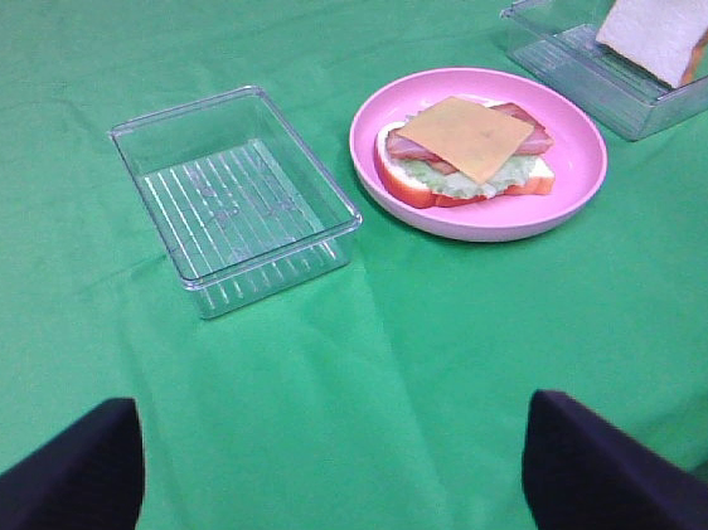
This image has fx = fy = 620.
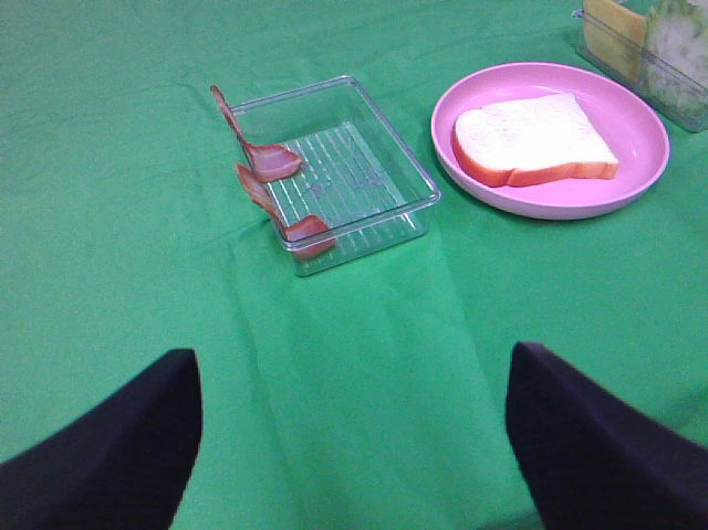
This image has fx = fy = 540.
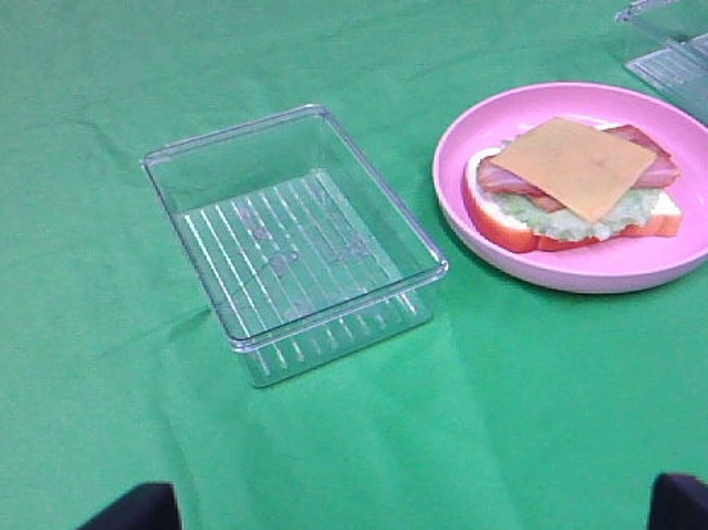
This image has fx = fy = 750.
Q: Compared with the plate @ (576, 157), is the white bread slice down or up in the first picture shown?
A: Up
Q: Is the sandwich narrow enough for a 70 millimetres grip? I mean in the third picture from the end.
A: No
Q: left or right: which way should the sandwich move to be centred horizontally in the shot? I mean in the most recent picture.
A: Left
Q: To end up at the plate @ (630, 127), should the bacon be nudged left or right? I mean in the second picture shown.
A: Right
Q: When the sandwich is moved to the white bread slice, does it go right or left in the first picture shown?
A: Right
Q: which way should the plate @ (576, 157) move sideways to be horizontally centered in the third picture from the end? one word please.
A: Left
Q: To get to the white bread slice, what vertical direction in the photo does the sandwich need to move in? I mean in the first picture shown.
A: Up
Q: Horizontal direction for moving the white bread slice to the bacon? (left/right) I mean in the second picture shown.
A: Left
